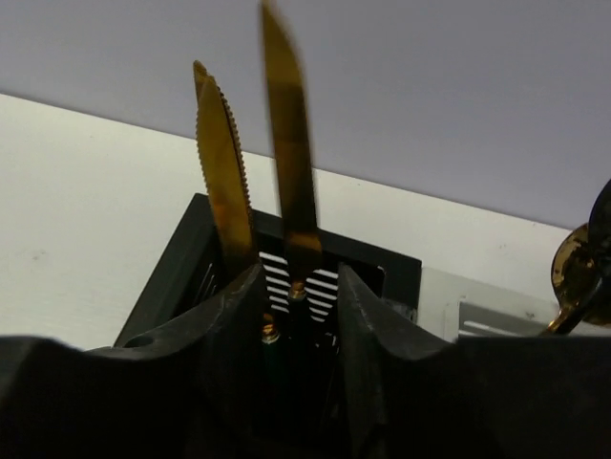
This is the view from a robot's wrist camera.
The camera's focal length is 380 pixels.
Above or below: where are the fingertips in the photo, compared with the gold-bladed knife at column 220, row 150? Below
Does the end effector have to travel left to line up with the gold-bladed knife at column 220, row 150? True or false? True
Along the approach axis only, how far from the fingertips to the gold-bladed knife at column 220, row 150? 24 mm
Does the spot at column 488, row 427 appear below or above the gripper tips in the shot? Below
